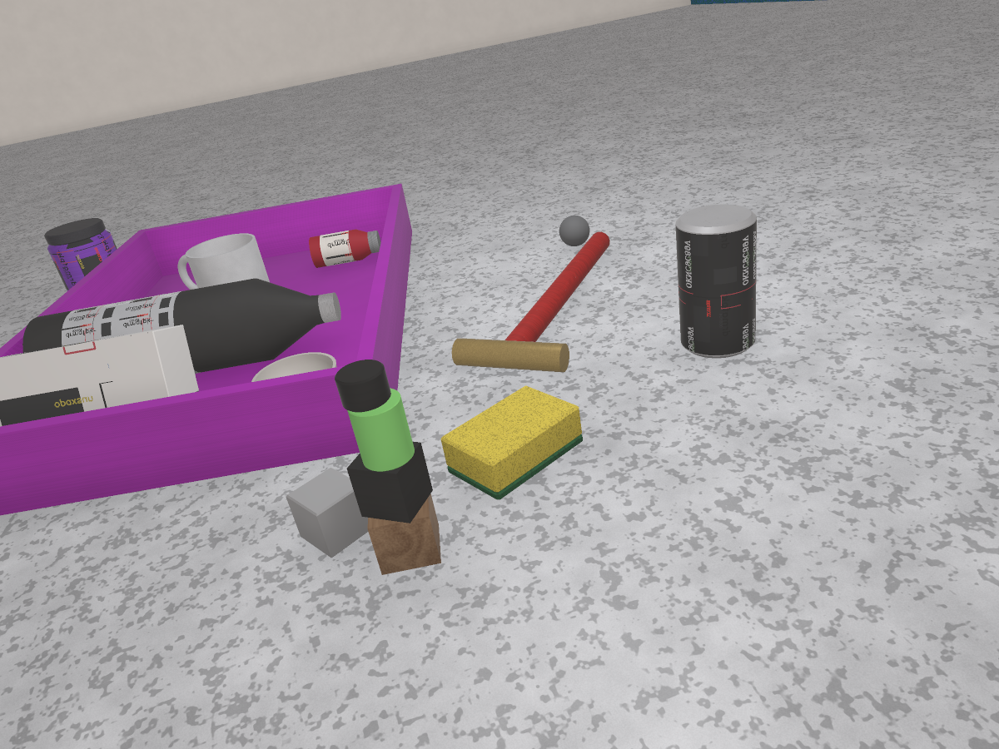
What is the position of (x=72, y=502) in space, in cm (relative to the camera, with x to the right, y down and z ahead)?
(-35.7, 10.7, 62.0)

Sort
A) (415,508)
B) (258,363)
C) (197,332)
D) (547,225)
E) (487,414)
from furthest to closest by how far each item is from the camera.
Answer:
(547,225) → (258,363) → (197,332) → (487,414) → (415,508)

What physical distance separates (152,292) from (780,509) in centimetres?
92.9

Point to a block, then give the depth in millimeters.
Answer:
(391, 488), 454 millimeters

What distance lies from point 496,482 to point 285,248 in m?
0.737

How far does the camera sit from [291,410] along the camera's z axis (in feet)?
1.952

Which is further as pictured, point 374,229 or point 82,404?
point 374,229

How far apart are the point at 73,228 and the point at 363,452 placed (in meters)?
0.855

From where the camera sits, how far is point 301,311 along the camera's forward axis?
0.769 meters

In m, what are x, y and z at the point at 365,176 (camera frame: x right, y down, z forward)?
(-0.277, -0.409, 1.536)

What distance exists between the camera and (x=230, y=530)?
55.3 cm

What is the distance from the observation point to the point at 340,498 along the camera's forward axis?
501 mm

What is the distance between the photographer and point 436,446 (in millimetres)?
608

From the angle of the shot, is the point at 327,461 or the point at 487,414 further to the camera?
the point at 327,461

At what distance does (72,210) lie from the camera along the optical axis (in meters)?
1.708

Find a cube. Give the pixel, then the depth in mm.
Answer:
(328,512), 495 mm

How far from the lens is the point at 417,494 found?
0.471m

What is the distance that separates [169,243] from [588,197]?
64.0 cm

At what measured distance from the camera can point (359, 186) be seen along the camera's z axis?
147.3cm
